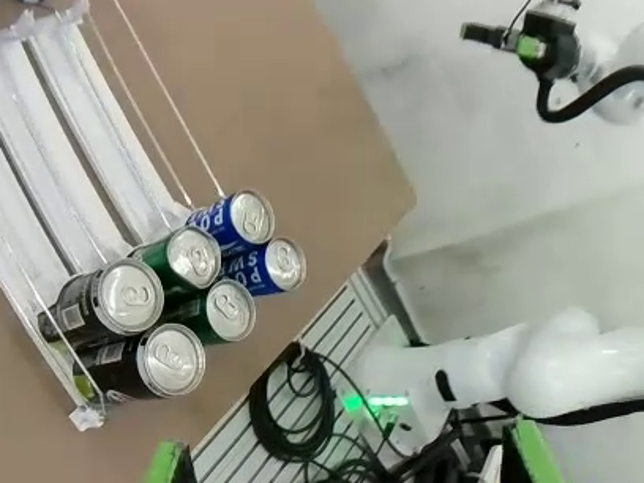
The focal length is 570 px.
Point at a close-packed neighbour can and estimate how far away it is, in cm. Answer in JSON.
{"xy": [111, 302], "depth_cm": 37.2}
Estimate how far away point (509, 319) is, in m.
2.156
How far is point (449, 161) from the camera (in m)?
2.003
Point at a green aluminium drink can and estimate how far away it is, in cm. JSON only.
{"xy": [185, 258], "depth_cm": 43.4}
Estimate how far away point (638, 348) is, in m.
0.731
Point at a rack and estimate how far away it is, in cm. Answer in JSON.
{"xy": [3, 100], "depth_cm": 45.4}
